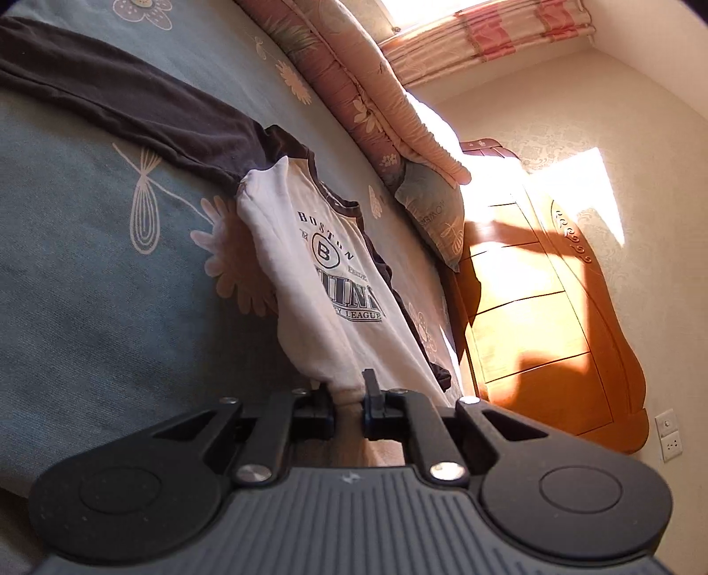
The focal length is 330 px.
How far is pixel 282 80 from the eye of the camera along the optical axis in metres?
0.628

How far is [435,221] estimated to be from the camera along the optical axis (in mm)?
1101

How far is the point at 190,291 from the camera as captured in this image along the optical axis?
263 mm

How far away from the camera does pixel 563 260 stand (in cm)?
111.5

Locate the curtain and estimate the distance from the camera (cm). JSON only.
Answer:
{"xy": [486, 40], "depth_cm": 173.3}

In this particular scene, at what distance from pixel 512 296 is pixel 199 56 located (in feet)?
3.817

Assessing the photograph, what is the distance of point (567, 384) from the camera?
86.0 centimetres

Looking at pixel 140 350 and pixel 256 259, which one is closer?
pixel 140 350

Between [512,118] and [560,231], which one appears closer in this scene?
[560,231]

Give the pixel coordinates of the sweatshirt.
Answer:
(322,283)

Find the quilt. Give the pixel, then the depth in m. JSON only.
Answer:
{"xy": [354, 84], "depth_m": 0.858}

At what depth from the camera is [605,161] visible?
1248 millimetres

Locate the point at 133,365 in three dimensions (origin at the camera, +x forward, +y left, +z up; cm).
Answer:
(19.4, 15.3, -4.7)

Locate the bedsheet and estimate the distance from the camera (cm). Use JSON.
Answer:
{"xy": [79, 288], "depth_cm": 17.1}

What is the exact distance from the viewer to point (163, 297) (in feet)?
0.773

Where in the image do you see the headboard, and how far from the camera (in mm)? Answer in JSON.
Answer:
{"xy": [544, 319], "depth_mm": 1010}

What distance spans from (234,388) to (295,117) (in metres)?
0.577

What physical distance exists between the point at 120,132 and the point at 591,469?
1.206 feet

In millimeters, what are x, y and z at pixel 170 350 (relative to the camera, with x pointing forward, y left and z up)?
(226, 139, -40)

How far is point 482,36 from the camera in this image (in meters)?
1.708

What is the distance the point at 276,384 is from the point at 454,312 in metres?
0.971

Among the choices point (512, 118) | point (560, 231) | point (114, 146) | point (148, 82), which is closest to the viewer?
point (114, 146)
